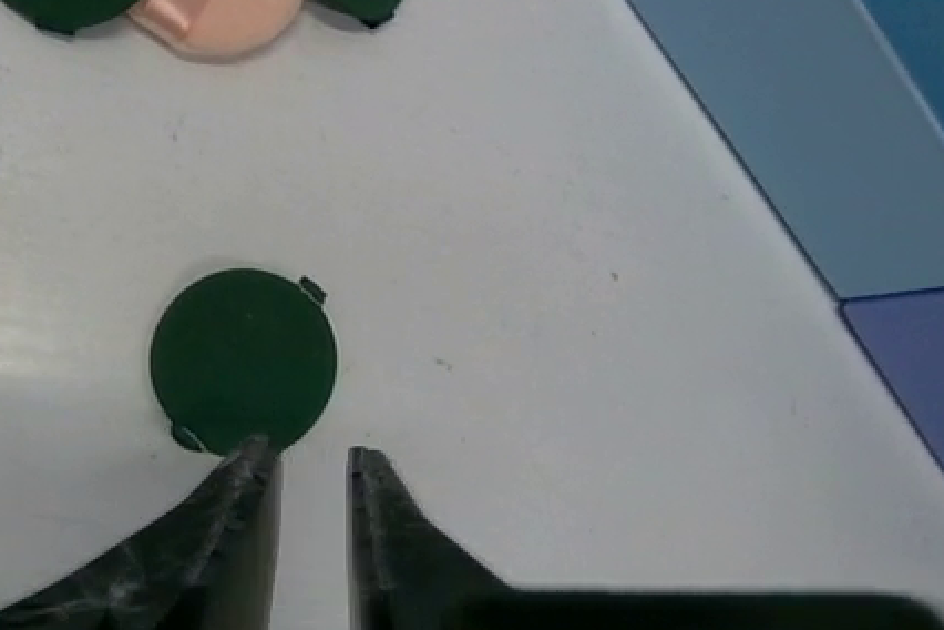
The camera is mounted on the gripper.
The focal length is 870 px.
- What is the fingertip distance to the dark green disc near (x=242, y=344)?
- roughly 9.8 centimeters
